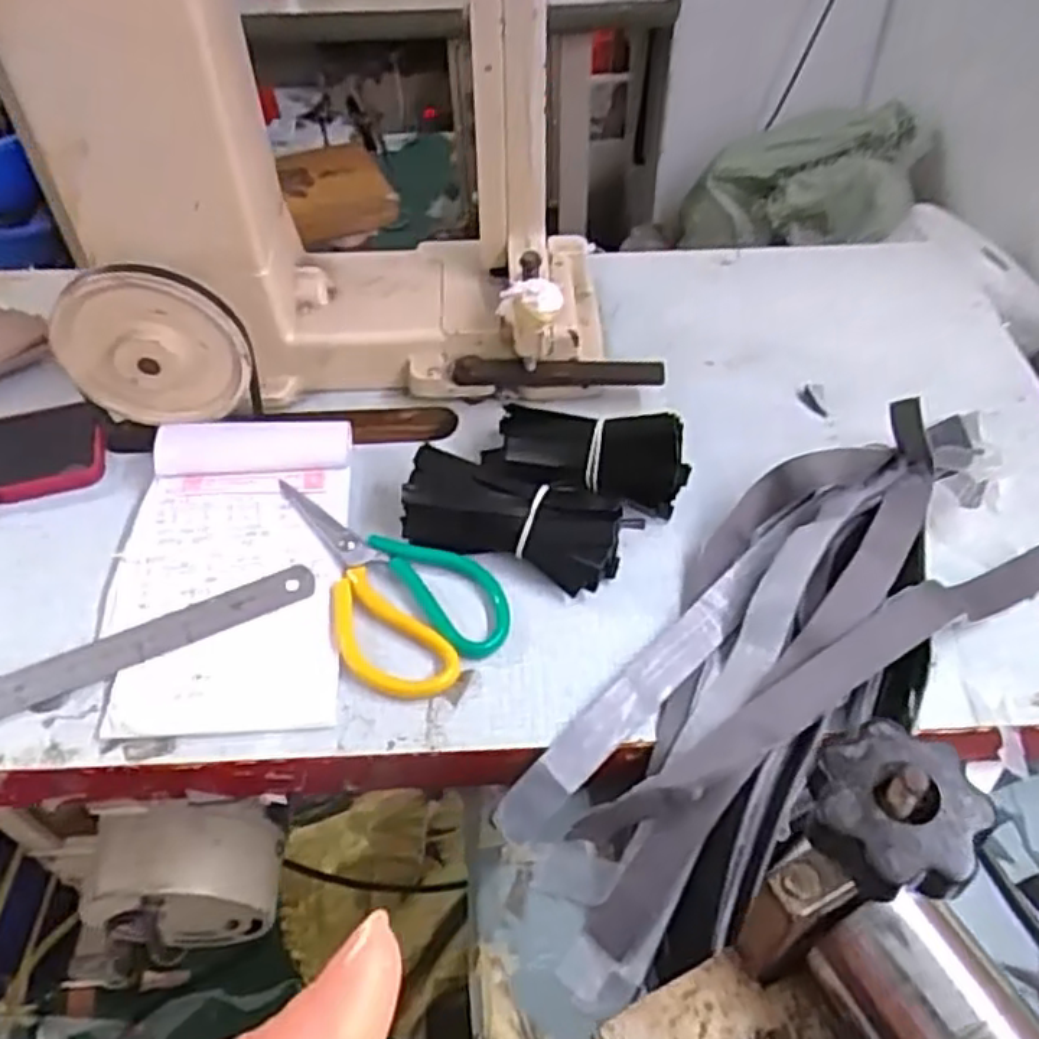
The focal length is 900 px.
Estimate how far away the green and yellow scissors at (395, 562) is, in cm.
56.8
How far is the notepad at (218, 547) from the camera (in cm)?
57.5
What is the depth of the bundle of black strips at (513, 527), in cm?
57.8
